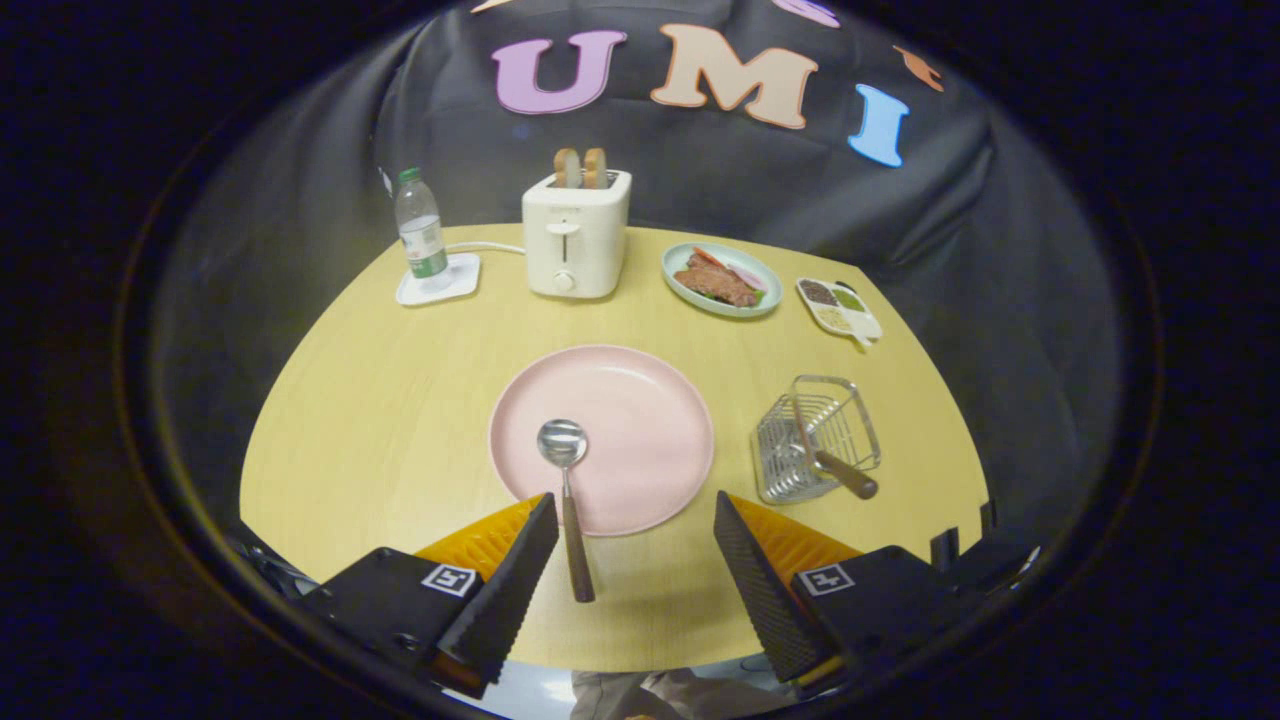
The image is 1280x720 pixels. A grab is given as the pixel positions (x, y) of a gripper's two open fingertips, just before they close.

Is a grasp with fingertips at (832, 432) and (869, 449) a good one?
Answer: Yes

